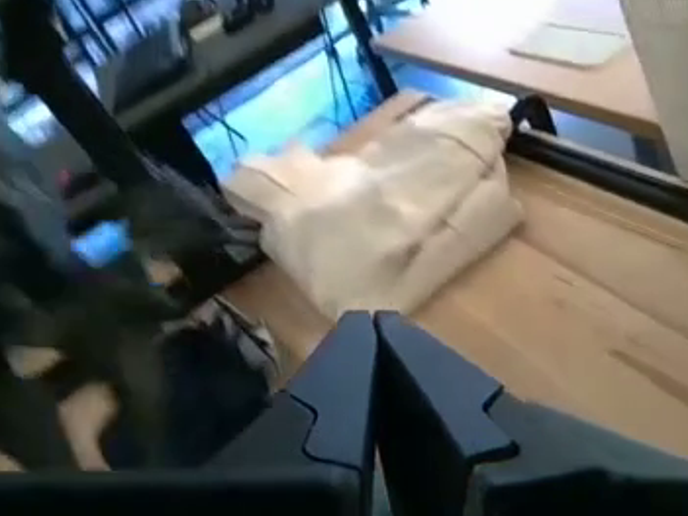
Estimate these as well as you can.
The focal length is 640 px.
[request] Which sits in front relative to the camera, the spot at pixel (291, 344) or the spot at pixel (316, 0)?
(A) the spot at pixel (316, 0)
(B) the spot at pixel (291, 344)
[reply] B
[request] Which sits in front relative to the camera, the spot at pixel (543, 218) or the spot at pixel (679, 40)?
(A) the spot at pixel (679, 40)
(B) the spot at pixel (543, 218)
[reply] A
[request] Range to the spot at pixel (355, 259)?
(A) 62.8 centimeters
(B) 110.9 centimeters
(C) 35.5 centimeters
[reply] A
